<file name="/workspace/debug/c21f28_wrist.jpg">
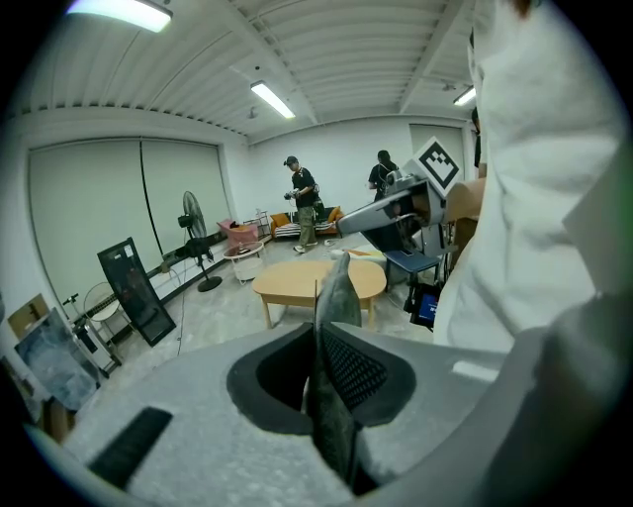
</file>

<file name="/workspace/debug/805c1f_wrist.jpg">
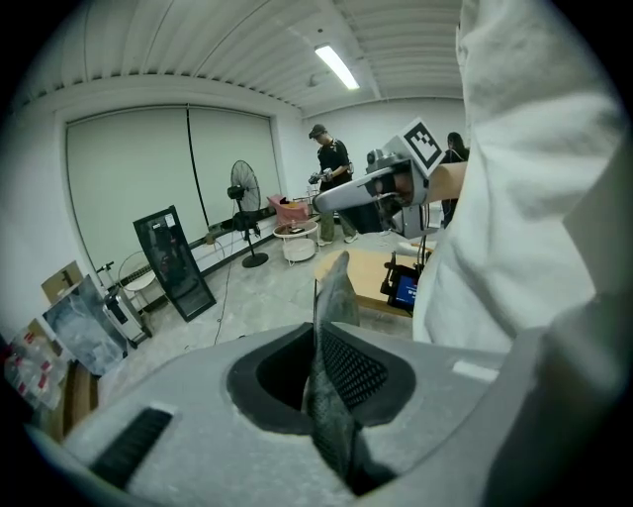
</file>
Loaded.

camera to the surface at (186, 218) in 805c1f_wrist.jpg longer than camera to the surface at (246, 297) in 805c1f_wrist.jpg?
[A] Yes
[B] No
A
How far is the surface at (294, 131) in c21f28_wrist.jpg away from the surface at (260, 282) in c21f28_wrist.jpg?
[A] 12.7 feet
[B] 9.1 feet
A
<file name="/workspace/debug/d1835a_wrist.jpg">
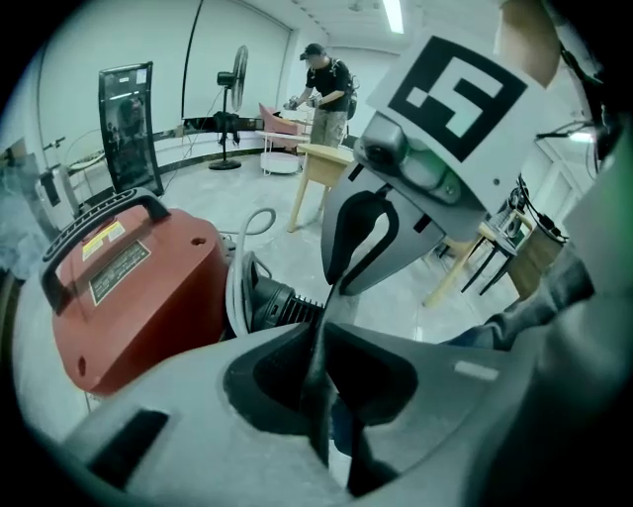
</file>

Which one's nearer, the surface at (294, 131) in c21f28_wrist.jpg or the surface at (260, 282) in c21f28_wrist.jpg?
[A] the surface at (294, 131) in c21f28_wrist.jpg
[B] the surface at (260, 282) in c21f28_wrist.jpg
B
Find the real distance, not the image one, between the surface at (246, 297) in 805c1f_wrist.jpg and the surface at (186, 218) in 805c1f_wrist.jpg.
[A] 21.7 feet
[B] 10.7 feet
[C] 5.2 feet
C
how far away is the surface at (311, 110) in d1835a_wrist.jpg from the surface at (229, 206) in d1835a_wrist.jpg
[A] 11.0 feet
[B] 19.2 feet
A
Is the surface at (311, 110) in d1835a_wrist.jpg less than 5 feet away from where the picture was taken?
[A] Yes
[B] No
B
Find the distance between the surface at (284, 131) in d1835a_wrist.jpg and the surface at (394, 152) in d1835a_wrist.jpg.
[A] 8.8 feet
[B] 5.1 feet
A
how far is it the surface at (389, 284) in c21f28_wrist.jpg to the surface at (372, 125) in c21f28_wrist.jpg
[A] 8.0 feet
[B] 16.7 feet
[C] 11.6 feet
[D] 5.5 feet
C
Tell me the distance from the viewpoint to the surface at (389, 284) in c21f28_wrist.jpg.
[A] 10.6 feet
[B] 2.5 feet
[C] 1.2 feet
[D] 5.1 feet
D
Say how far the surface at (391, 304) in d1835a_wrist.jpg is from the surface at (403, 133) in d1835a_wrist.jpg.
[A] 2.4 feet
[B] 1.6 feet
A
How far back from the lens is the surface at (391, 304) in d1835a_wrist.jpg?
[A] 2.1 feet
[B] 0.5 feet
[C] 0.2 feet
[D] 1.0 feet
A
